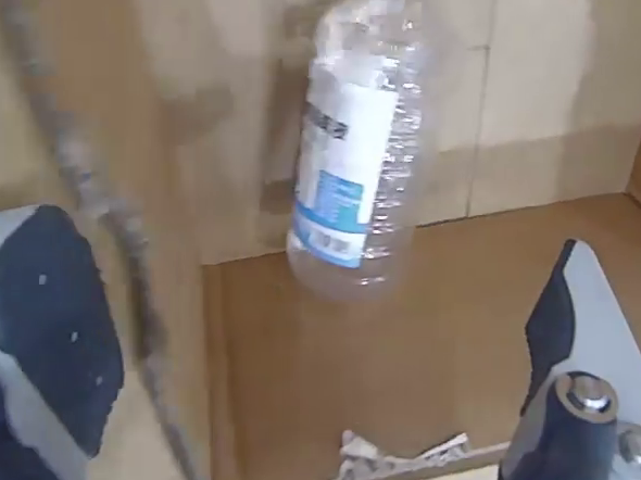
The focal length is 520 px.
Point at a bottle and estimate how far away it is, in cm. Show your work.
Location: (377, 46)
Edges: (307, 94), (428, 110)
Apparent size = √((428 − 307)² + (110 − 94)²) = 122 px
Actual size ≈ 5.4 cm
Depth = focal length × actual size / apparent size = 520 × 5.4 / 122 = 23.0 cm
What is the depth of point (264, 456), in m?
0.216
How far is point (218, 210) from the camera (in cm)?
30.9
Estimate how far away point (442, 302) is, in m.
0.277
